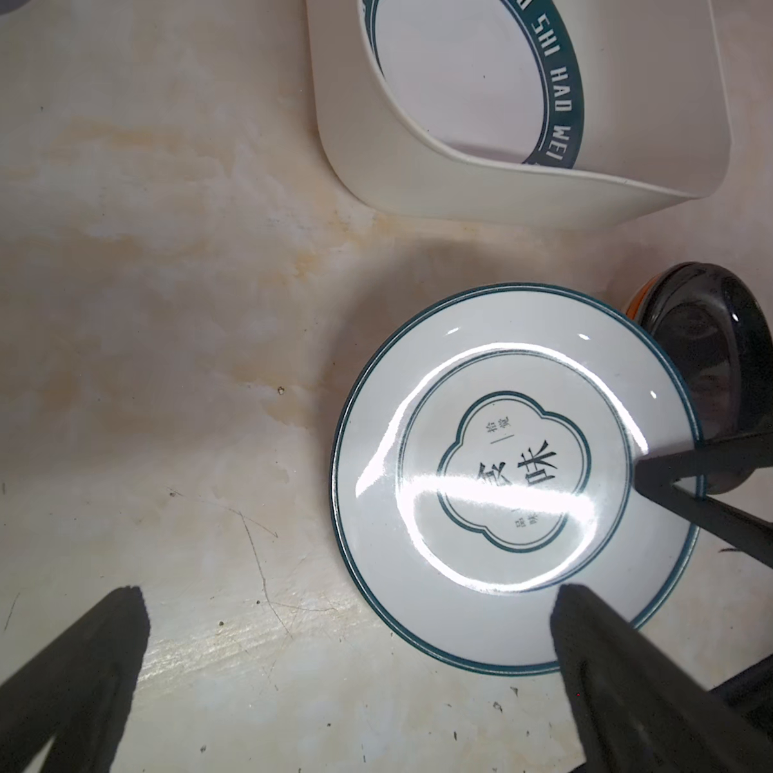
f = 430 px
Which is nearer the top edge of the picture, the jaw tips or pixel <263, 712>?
The jaw tips.
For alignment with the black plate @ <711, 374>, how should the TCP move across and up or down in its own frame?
Right 10.9 inches, down 2.3 inches.
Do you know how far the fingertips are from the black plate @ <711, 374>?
14.2 inches.
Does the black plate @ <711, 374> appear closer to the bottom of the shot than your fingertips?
No.
